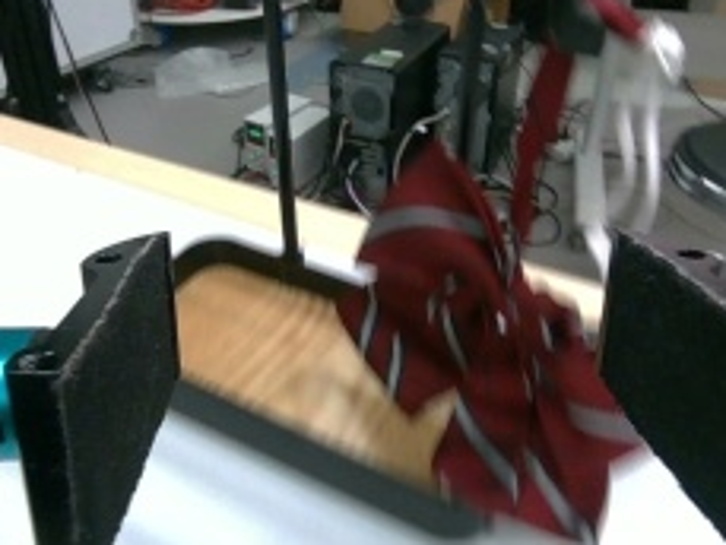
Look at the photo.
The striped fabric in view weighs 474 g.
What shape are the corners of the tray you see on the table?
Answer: Rounded
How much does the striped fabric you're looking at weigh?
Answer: 474 g
Nearer to camera: point 20,267, or the cloth at 486,350?
Answer: cloth at 486,350
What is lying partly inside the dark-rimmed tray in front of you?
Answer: A dark red striped cloth
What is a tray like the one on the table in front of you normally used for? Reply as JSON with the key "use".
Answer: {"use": "holding or carrying items"}
